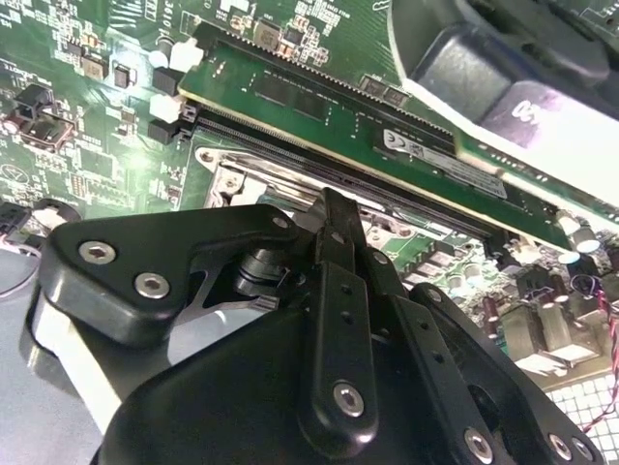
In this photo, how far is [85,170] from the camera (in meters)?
0.176

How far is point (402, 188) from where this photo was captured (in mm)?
160

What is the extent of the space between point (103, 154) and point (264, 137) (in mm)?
76

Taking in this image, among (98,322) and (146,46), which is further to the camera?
(146,46)

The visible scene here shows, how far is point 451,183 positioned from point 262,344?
0.266 ft

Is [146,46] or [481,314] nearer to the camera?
[146,46]

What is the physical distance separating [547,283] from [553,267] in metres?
0.010

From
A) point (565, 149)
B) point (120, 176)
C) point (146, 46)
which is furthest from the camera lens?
point (120, 176)

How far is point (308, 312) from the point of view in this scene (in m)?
0.087

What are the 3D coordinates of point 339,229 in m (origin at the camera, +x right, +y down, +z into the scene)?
(0.011, 0.000, 0.127)

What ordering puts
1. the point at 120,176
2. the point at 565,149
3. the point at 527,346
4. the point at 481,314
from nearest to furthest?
the point at 565,149 < the point at 120,176 < the point at 527,346 < the point at 481,314

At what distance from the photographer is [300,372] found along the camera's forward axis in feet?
0.233

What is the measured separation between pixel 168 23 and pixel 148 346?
0.101 metres

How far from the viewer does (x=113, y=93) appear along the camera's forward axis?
14.2 cm

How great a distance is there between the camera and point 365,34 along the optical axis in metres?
0.115

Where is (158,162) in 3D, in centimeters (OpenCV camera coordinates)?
(-6.5, -3.0, 16.6)

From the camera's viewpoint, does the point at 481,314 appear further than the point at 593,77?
Yes

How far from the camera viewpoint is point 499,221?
0.121m

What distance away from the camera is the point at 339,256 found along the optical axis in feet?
0.364

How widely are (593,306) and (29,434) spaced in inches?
11.02

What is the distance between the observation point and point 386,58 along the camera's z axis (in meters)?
0.120

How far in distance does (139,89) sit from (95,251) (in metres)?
0.090

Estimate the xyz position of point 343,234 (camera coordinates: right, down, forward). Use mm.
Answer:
(12, 1, 125)
